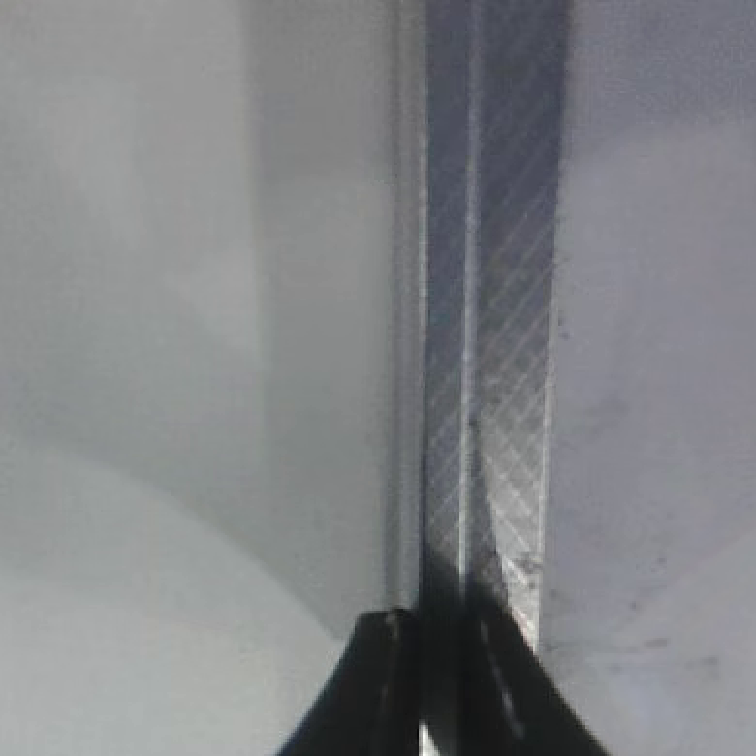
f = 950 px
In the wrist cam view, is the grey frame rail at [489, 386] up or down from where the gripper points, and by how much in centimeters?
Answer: Looks like 4 centimetres up.
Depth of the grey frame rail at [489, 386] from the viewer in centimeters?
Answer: Its depth is about 12 centimetres.
